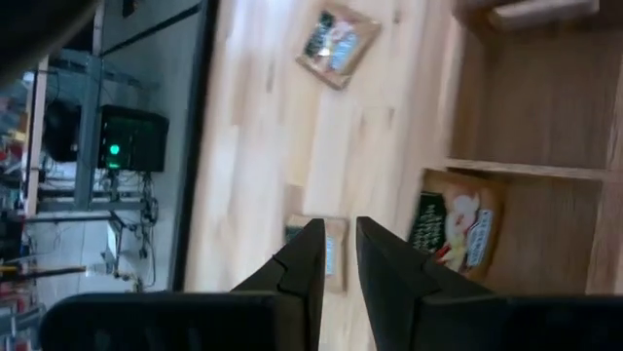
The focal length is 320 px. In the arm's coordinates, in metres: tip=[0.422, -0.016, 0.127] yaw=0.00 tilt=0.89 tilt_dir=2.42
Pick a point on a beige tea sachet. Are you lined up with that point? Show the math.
Beige tea sachet: at (454, 226)
Spot straight below the gripper: (422, 234)
Gap right in the picture ~ 0.010 m
Gap up in the picture ~ 0.004 m
Picture right, in the arm's axes = (cos(yaw), sin(yaw)) = (cos(0.00), sin(0.00)) = (1.000, 0.000)
Picture up, in the arm's axes = (-sin(yaw), cos(yaw)) = (0.000, 1.000)
Move = gap right * picture right + gap up * picture up = 0.010 * (1.000, 0.000) + 0.004 * (0.000, 1.000) = (0.010, 0.004) m
Goal = tip + move = (0.422, -0.016) + (0.010, 0.004) = (0.432, -0.012) m
Distance to move = sqrt(0.010**2 + 0.004**2) = 0.011 m
Lined up (within 0.02 m)? 0.011 < 0.02, so yes
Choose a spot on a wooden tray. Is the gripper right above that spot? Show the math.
Wooden tray: at (545, 127)
Spot straight below the gripper: (422, 234)
Gap right in the picture ~ 0.050 m
Gap up in the picture ~ 0.058 m
Picture right, in the arm's axes = (cos(yaw), sin(yaw)) = (cos(0.00), sin(0.00)) = (1.000, 0.000)
Picture up, in the arm's axes = (-sin(yaw), cos(yaw)) = (0.000, 1.000)
Move = gap right * picture right + gap up * picture up = 0.050 * (1.000, 0.000) + 0.058 * (0.000, 1.000) = (0.050, 0.058) m
Goal = tip + move = (0.422, -0.016) + (0.050, 0.058) = (0.472, 0.042) m
Distance to move = sqrt(0.050**2 + 0.058**2) = 0.077 m
Lined up (within 0.02 m)? 0.077 >= 0.02, so no
